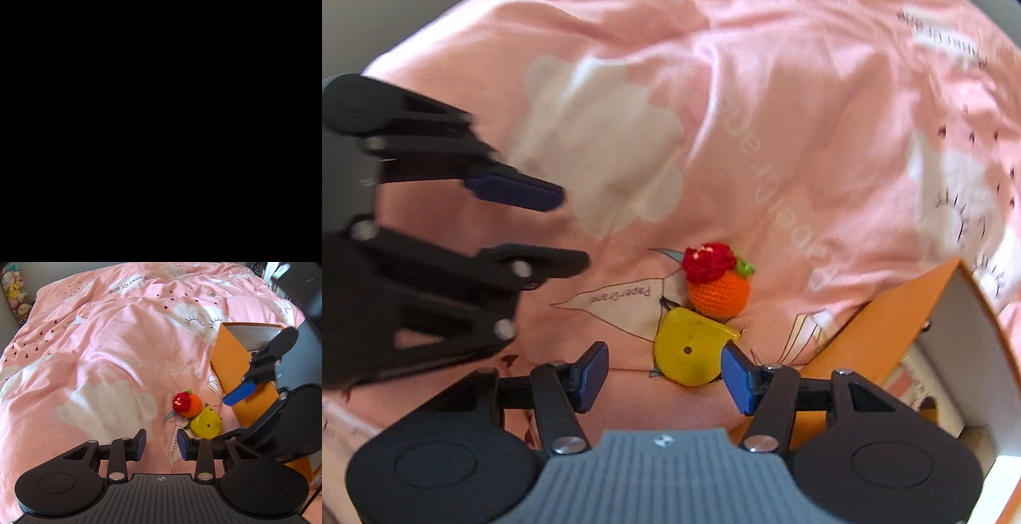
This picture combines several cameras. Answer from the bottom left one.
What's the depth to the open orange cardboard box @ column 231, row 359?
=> Around 23.5 cm.
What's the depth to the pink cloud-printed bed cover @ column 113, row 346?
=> Around 25.2 cm.
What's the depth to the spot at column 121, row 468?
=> Around 6.6 cm.
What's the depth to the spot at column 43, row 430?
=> Around 12.3 cm.
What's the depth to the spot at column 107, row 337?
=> Around 26.1 cm.
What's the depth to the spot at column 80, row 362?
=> Around 25.6 cm.
